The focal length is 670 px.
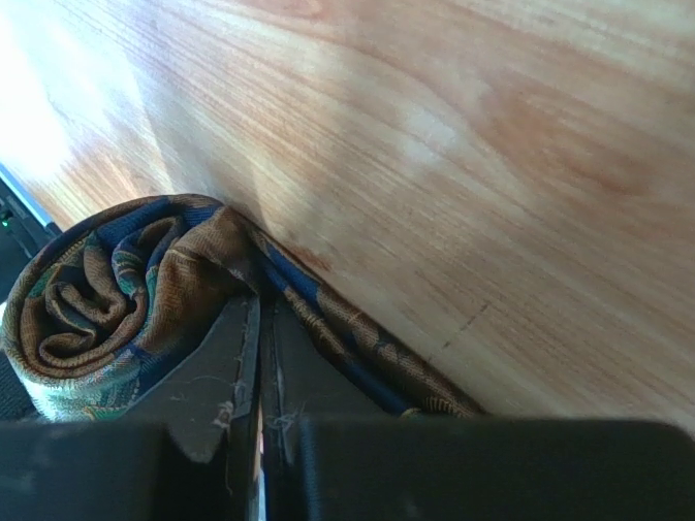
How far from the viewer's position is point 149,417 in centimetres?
7.8

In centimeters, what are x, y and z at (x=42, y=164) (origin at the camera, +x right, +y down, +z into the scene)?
(-15.3, -4.8, 31.7)

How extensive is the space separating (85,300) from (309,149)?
65 millimetres

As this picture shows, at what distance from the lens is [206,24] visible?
10.4 centimetres

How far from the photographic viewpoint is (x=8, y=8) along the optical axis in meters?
0.192

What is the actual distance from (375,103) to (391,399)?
58mm

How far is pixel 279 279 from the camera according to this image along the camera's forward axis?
14.0 centimetres

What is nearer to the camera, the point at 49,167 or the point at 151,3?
the point at 151,3

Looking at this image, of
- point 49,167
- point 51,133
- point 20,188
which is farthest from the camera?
point 20,188

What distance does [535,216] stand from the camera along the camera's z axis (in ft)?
0.249

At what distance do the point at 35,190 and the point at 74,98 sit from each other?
0.232m

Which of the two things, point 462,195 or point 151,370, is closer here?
point 462,195

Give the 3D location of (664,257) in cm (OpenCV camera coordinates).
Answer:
(3.0, 0.0, 6.7)

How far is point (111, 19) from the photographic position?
0.134 meters

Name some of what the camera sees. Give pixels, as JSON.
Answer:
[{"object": "rolled tie", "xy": [111, 298]}]

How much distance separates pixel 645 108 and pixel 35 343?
119mm

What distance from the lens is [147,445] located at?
0.035 metres

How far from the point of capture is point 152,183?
0.187m
